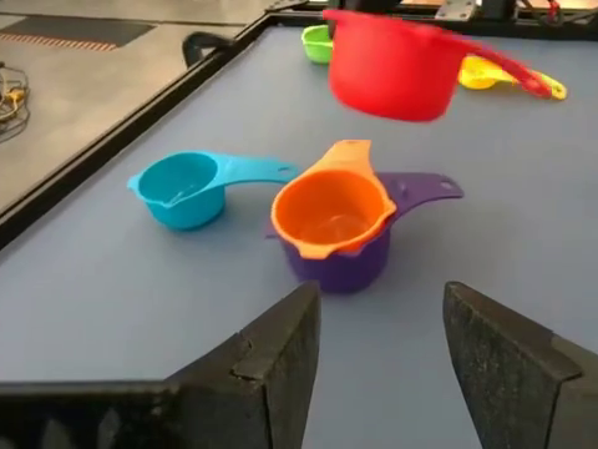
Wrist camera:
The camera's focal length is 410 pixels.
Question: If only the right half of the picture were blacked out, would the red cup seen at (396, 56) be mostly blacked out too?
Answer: yes

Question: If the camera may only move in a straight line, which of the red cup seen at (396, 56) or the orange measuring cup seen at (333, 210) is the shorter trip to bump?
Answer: the red cup

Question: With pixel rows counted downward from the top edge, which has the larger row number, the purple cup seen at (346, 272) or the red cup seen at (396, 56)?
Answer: the purple cup

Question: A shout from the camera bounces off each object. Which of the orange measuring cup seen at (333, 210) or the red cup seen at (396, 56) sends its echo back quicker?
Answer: the red cup

